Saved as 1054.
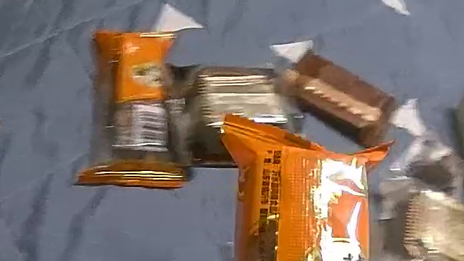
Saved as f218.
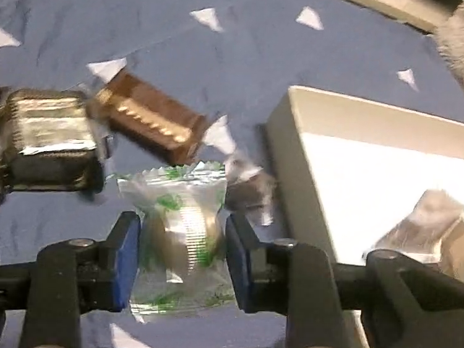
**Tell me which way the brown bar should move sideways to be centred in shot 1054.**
left

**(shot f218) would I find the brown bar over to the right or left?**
left

